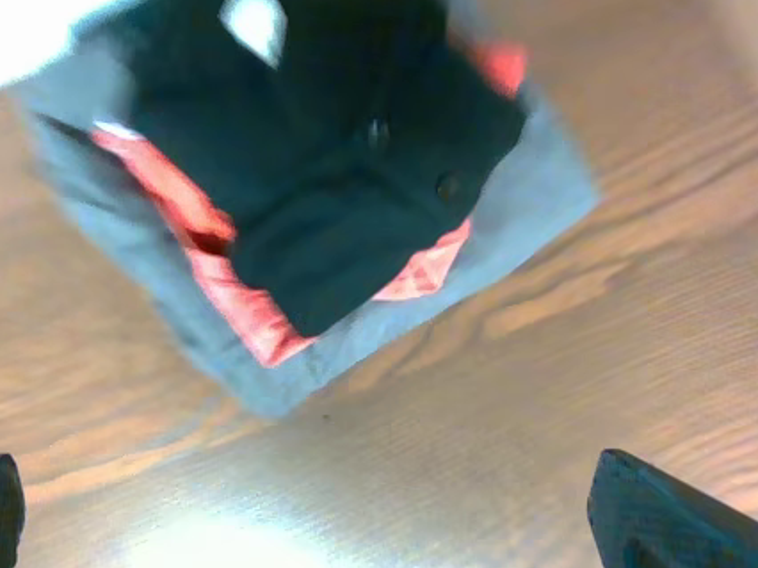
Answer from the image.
How far must the jaws travel forward to reach the level of the black fabric at 319,141? Reply in plain English.
About 9.0 inches along the axis.

Could you work out how far sideways the hand needs to shift to line up with the black fabric at 319,141? Reply in plain English.
0.3 inches right.

